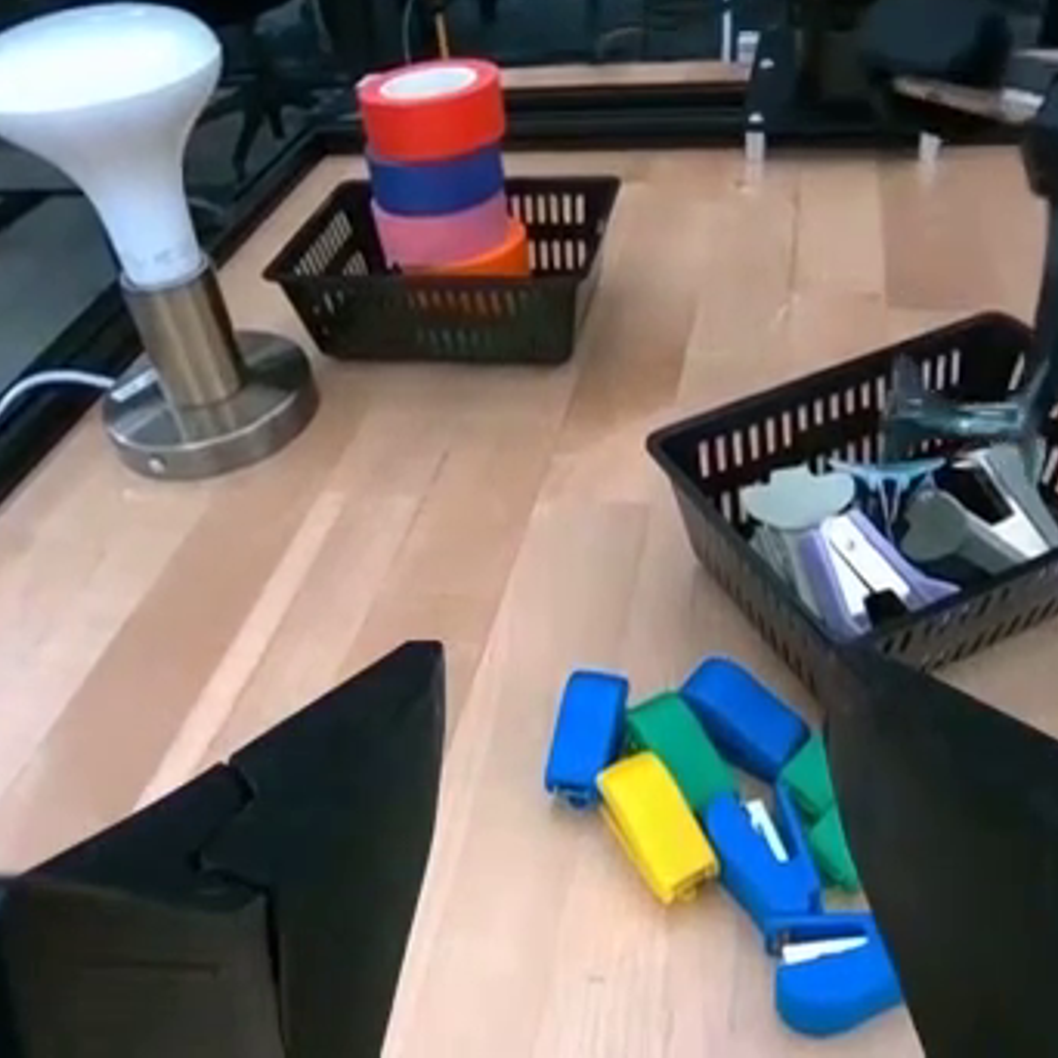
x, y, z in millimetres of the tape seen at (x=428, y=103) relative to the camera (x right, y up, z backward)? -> (-46, 172, -420)
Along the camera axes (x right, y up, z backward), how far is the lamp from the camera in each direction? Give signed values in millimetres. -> (-161, 152, -354)
